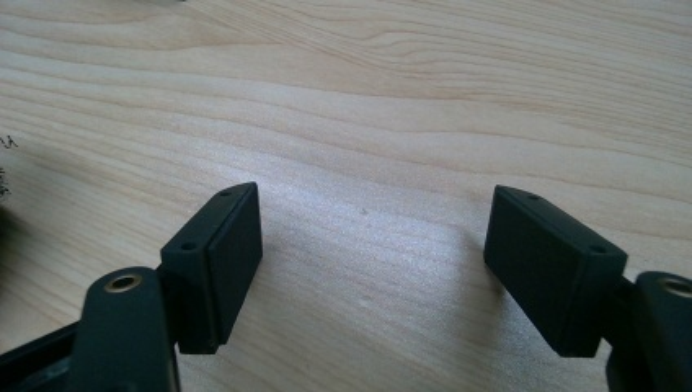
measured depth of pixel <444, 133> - 0.127 meters
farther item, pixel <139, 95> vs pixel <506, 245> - pixel <139, 95>
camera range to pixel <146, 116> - 0.129 meters
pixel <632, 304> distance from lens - 0.058 meters
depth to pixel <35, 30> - 0.151 meters
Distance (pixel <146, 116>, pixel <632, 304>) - 0.147 meters
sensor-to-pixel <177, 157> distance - 0.121 meters
